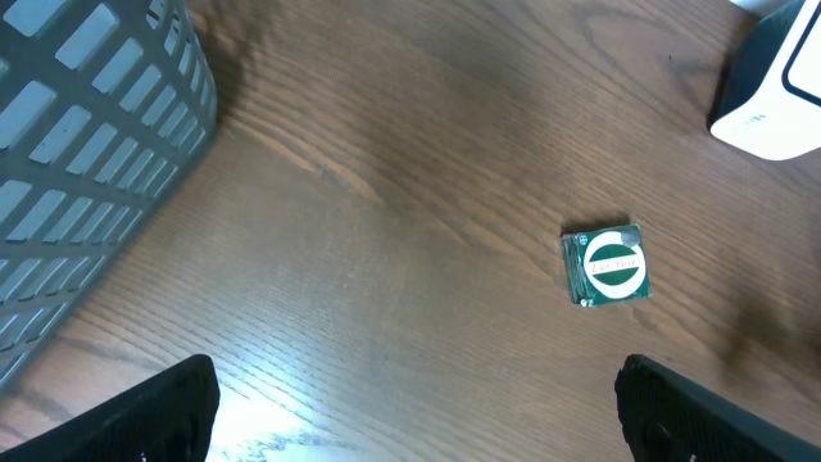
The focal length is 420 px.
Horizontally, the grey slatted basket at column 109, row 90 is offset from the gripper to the left.
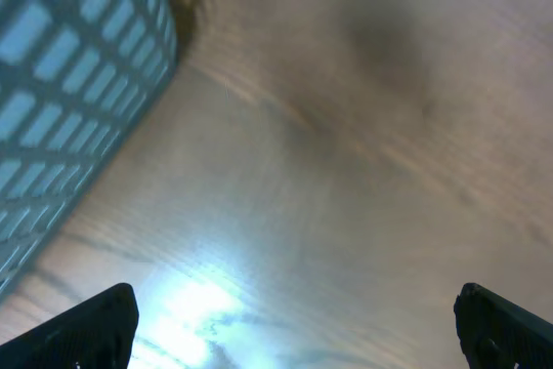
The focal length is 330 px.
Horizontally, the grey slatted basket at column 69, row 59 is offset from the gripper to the left.
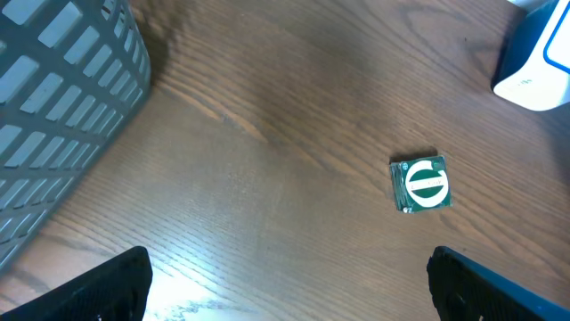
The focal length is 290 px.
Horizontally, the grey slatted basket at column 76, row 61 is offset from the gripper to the left.
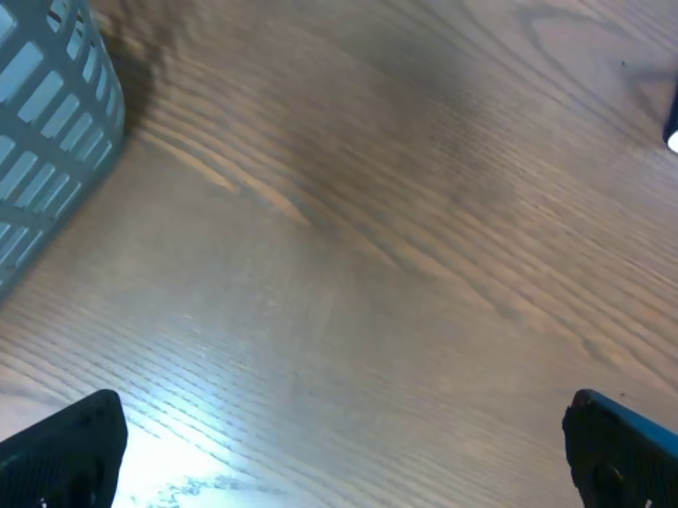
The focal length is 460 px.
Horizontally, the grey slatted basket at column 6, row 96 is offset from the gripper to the left.
